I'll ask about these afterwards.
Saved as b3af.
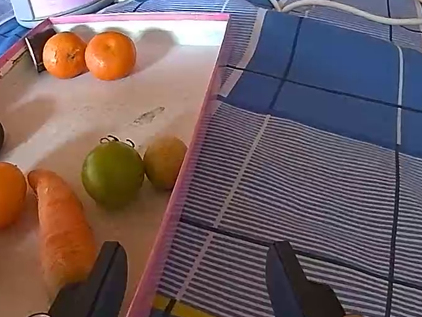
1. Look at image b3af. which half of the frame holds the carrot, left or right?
Left
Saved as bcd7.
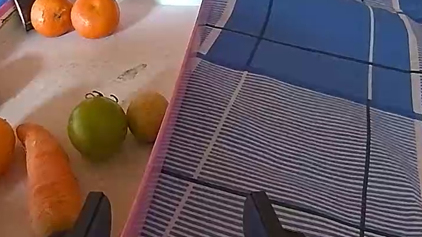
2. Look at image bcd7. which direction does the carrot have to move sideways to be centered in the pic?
Right
